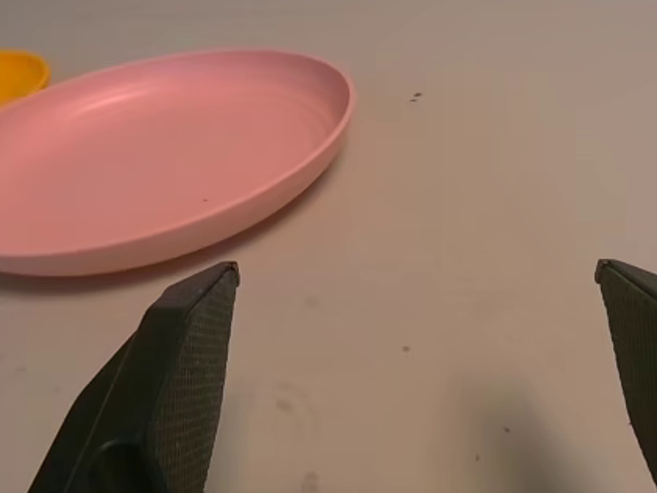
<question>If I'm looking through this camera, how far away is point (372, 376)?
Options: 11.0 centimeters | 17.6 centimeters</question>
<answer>17.6 centimeters</answer>
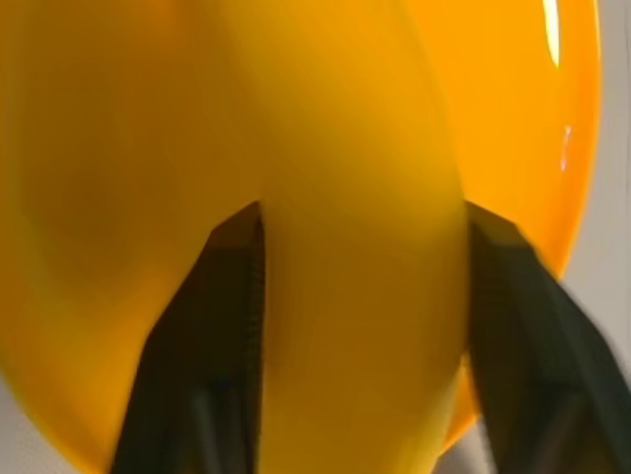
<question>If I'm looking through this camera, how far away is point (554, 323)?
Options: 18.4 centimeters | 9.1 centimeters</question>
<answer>9.1 centimeters</answer>
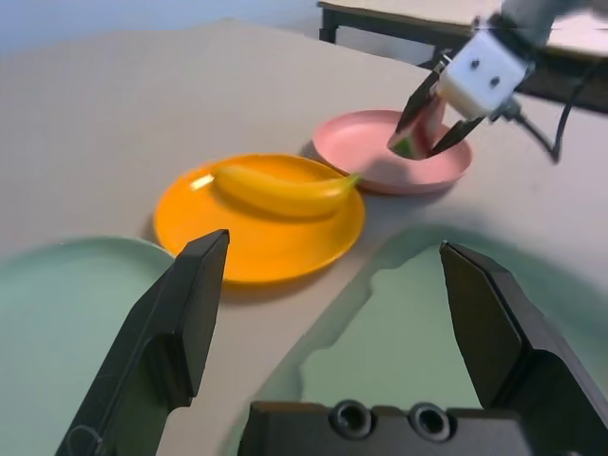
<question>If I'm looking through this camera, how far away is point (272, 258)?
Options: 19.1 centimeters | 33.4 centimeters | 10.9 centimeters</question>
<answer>33.4 centimeters</answer>
